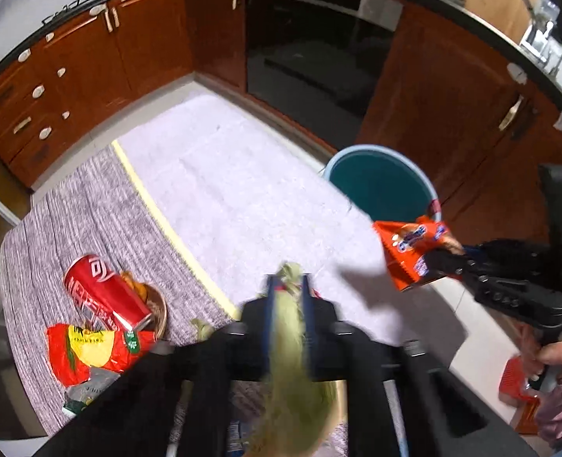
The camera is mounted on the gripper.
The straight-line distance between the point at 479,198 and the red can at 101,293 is 84.2 cm.
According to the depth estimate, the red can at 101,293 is 16.7 cm from the camera.
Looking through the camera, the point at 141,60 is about 88.6 cm away.
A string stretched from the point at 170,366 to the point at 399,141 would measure 77.1 cm.
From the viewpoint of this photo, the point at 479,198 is 52.9 cm away.
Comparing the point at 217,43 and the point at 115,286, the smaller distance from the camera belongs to the point at 115,286.
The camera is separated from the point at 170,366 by 6.4 cm.
